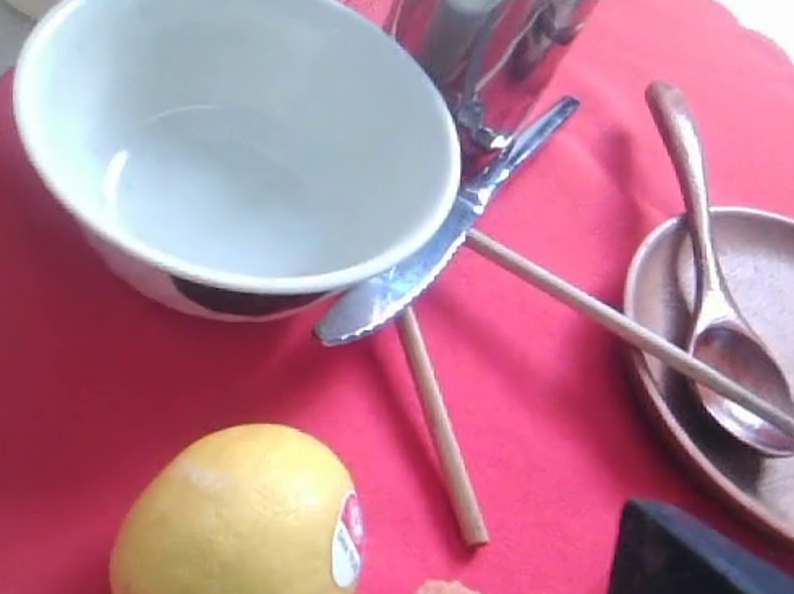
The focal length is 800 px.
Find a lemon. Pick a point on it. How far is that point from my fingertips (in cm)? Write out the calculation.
Where the fingertips would meet: at (311, 550), depth ≈ 12.0 cm
Lemon: at (235, 560), depth ≈ 16.0 cm
Ahead = object depth - fingertip depth = 16.0 - 12.0 = 4.0 cm
Right of the fingertips ≈ -1.5 cm
Down from the fingertips ≈ 1.3 cm
Straight-line distance = sqrt(ahead^2 + right^2 + down^2) = sqrt(4.0^2 + (-1.5)^2 + 1.3^2) = 4.5 cm
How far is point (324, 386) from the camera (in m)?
0.24
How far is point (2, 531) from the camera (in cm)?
20.1
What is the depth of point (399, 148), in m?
0.25
